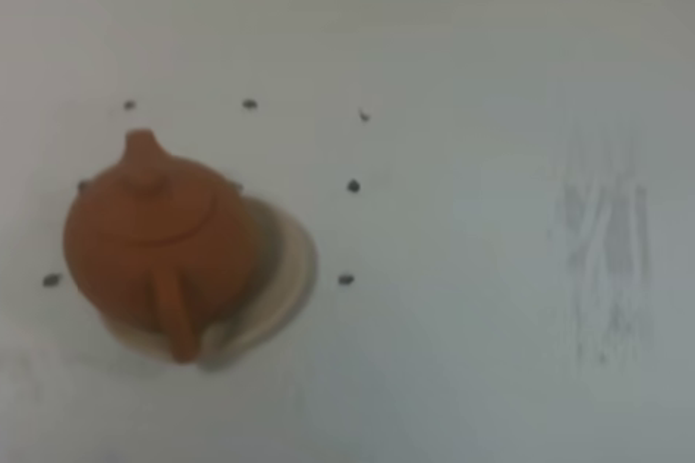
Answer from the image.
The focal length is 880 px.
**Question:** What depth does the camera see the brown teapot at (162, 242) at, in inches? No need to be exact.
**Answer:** 16in

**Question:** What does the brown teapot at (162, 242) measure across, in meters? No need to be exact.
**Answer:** 0.09m

